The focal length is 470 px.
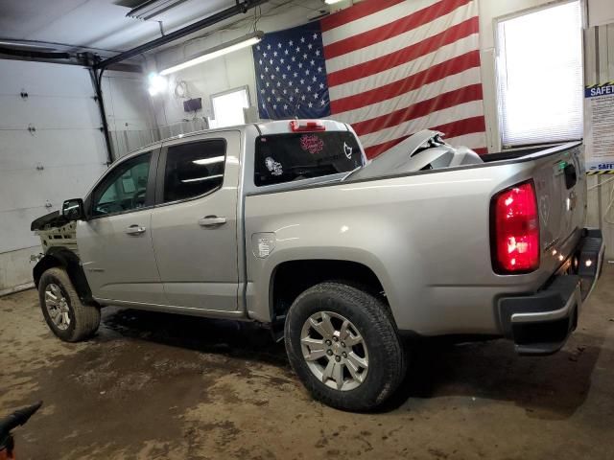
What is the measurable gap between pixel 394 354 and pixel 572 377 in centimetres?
129

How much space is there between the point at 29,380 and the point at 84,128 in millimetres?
6366

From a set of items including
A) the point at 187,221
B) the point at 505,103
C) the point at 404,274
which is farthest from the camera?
the point at 505,103

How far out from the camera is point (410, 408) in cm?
279

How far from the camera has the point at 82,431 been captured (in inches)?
118

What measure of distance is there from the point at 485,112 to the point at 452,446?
450cm

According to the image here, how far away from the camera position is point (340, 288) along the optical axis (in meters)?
2.67

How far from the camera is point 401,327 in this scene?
8.00ft

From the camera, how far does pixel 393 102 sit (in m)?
6.44

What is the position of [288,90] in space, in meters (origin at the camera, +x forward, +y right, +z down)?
(7.60, -0.30, -2.27)

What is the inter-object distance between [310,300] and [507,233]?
117 centimetres

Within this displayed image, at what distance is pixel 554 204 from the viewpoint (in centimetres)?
237

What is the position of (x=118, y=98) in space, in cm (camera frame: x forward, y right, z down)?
(970, -391, -274)

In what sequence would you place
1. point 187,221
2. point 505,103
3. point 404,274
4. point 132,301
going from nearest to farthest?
point 404,274 → point 187,221 → point 132,301 → point 505,103

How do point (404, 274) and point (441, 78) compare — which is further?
point (441, 78)

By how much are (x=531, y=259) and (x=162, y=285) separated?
2.67 metres

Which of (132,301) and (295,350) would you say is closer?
(295,350)

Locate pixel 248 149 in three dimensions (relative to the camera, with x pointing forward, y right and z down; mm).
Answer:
(3182, -395, -545)

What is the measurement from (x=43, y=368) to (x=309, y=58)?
546cm

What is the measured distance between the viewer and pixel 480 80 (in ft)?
18.7

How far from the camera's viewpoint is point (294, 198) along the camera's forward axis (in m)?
2.74

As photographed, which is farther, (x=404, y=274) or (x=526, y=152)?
(x=526, y=152)

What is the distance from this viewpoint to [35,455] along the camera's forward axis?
111 inches
